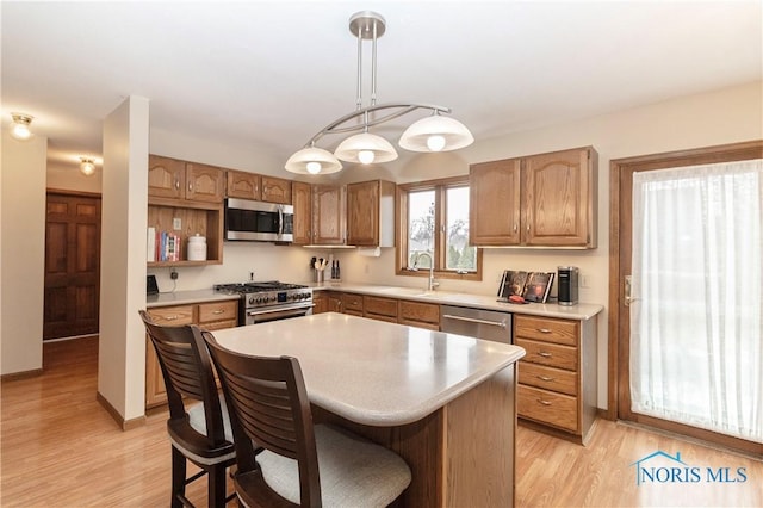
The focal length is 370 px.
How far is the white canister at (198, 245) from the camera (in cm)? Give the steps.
Edge pixels: (197, 233), (197, 261)
Physical size ≈ 27.8 cm
Size in pixels = 261 − 233 = 28 px
Distance from the camera = focal length × physical size ÷ size in pixels = 370 × 27.8 ÷ 28 = 367.4 cm
